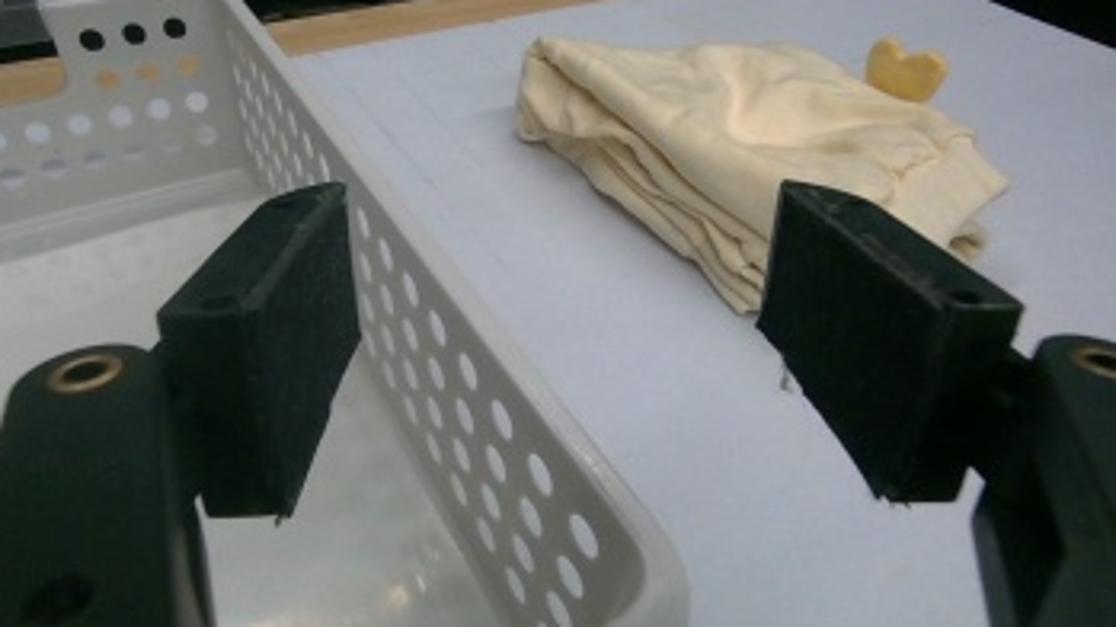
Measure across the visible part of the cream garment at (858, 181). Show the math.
True size ~ 17.2 cm
Edge pixels: (587, 174), (1006, 185)
Size in the image = sqrt((1006 - 587)**2 + (185 - 174)**2) = 419 px
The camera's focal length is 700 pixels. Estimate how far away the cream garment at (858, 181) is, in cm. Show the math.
Depth = focal length * true size / size in the image = 700 * 17.2 / 419 = 28.7 cm
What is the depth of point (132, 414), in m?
0.066
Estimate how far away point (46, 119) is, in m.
0.267
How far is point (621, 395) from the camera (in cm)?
23.9
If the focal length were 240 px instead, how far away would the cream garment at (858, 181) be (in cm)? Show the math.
Depth = focal length * true size / size in the image = 240 * 17.2 / 419 = 9.9 cm
